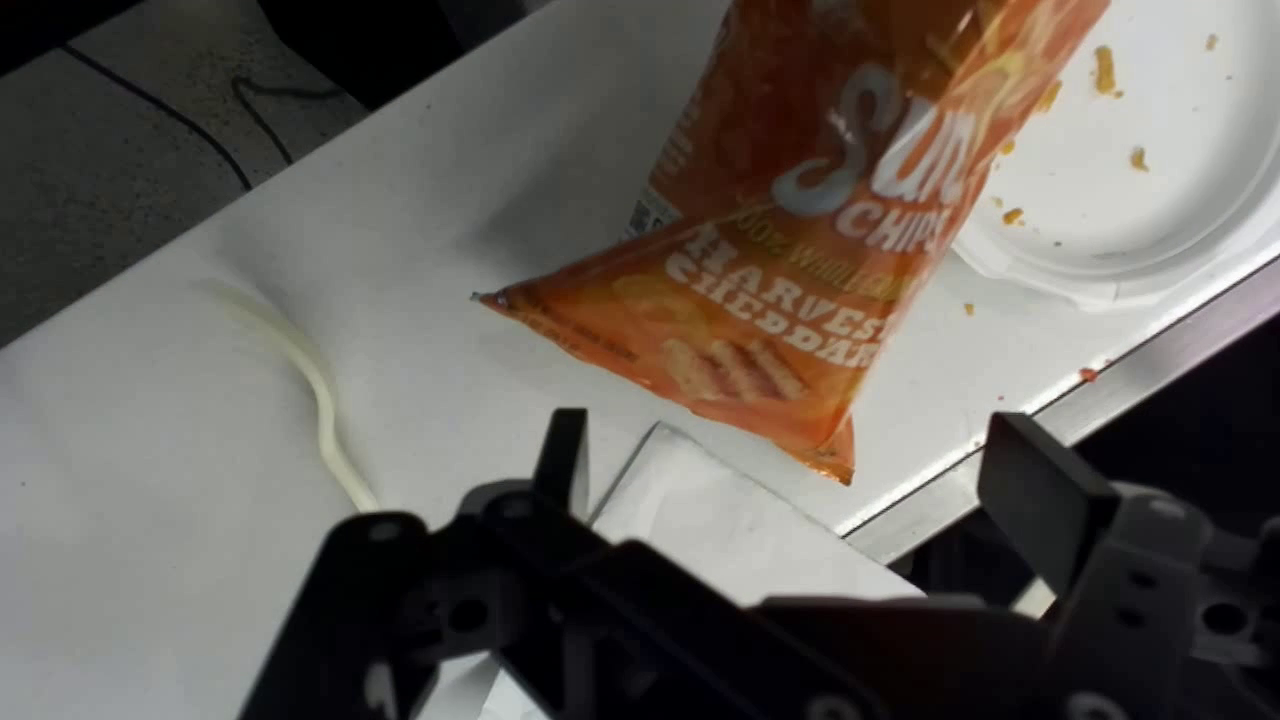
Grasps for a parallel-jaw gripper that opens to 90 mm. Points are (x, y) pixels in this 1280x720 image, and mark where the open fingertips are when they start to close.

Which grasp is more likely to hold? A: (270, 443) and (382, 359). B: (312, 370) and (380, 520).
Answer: A

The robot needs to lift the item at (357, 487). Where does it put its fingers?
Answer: [[286, 437], [383, 396]]

